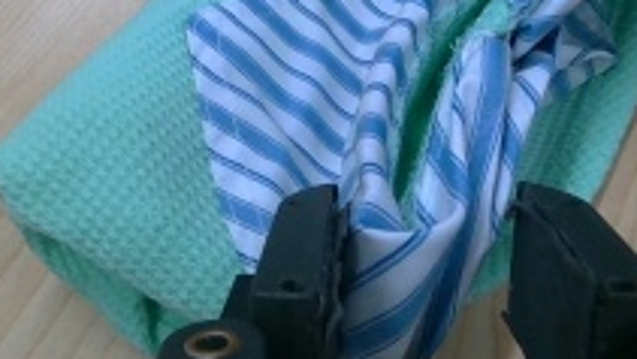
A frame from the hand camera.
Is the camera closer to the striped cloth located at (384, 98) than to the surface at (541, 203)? No.
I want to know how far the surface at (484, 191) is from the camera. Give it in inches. 3.6 inches.
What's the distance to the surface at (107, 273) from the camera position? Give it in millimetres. 145 millimetres.
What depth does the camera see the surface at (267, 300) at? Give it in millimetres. 73 millimetres.
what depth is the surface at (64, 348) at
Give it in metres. 0.154 metres.
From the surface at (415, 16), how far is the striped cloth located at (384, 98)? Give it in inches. 1.0 inches.
